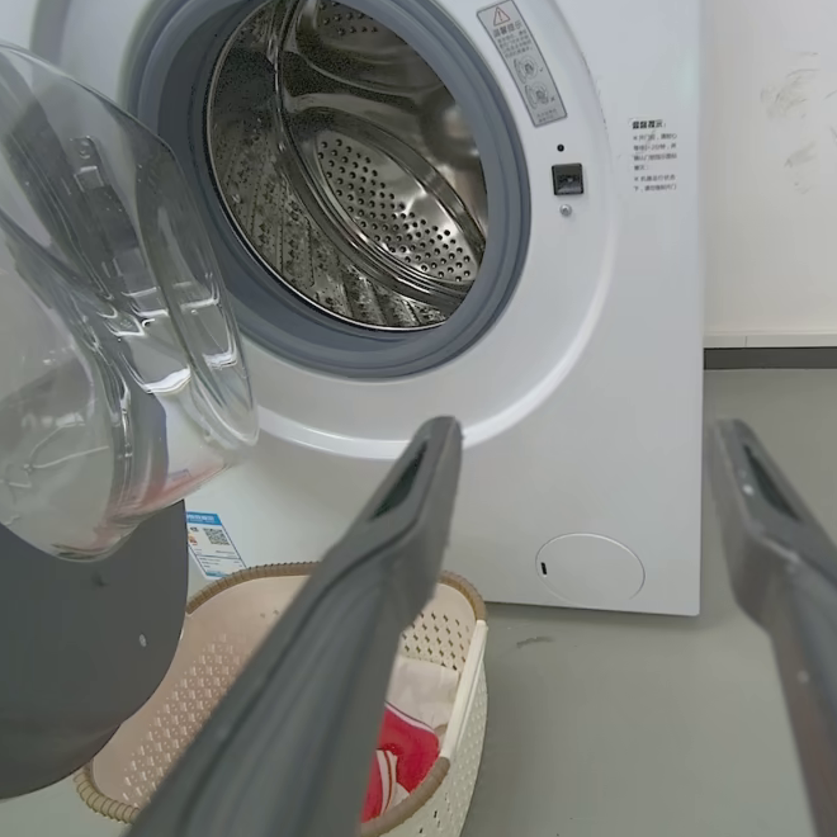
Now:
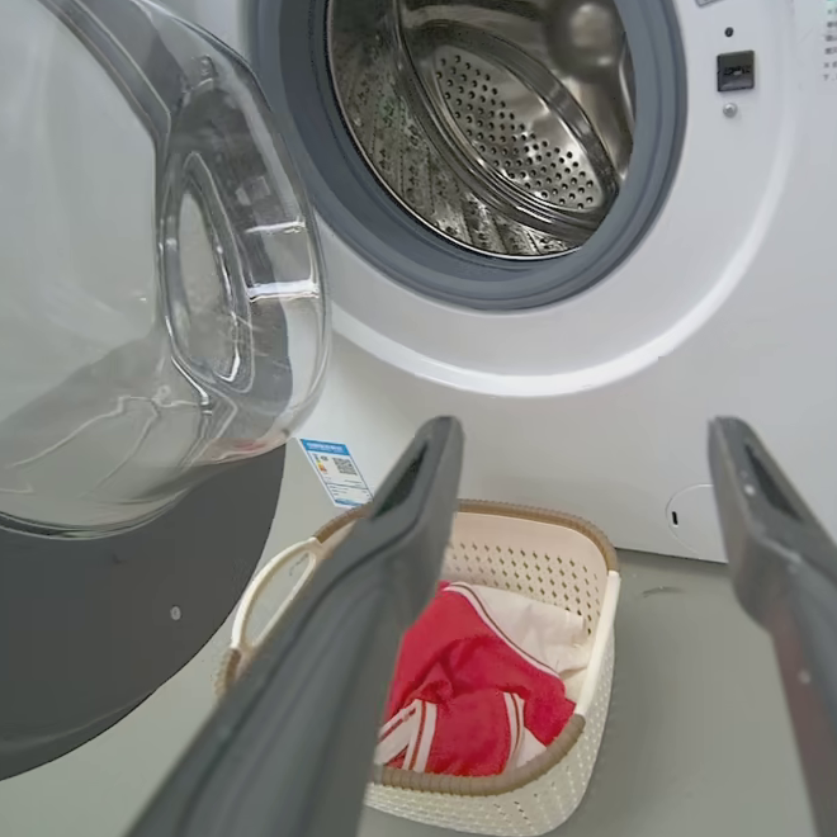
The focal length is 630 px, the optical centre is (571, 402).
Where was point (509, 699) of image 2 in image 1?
[382, 756]
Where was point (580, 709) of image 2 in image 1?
[444, 753]
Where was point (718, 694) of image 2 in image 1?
[587, 734]
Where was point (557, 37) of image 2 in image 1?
[432, 129]
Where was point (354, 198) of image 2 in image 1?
[229, 273]
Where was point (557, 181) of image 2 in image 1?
[436, 256]
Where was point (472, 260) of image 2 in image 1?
[349, 331]
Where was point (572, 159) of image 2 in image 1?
[449, 236]
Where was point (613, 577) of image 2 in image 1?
[480, 626]
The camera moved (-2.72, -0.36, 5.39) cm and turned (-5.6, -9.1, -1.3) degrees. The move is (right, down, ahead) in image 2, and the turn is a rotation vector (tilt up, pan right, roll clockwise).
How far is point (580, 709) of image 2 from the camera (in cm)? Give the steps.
Same point in image 1: (444, 753)
Lens distortion: small
Without the rotation = (444, 753) rotated by (5.6, 9.1, 1.3) degrees = (543, 669)
Shift in y = 669 - 709 = -40 px
Pixels from centre = 669 - 402 = 267 px
Depth = (focal length * move down - pixels from centre * move ahead) / shift = (630 * (-0.36) - 267 * 5.39) / (-40) = (-226.8 - 1439.13) / (-40) = -1665.93 / (-40) = 41.6 cm
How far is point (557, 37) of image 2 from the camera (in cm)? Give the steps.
Same point in image 1: (432, 129)
Lens distortion: small
Without the rotation = (432, 129) rotated by (5.6, 9.1, 1.3) degrees = (537, 57)
Shift in x = 537 - 557 = -20 px
Pixels from centre = 537 - 571 = -34 px
Depth = (focal length * move right - pixels from centre * move ahead) / shift = (630 * (-2.72) - (-34) * 5.39) / (-20) = (-1713.6 - (-183.26)) / (-20) = -1530.34 / (-20) = 76.5 cm
